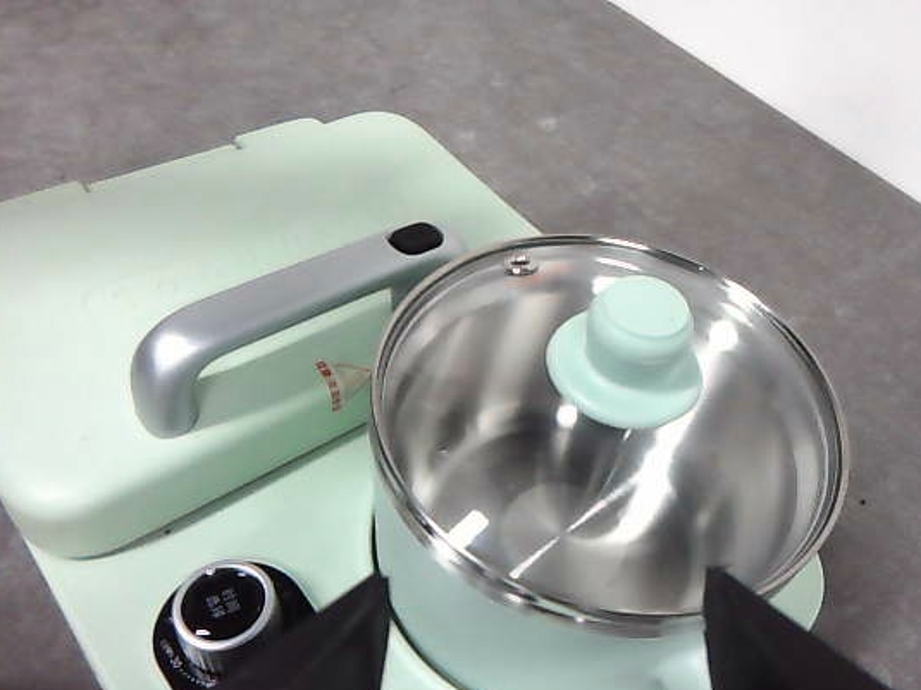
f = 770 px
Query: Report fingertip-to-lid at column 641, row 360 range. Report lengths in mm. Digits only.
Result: 112
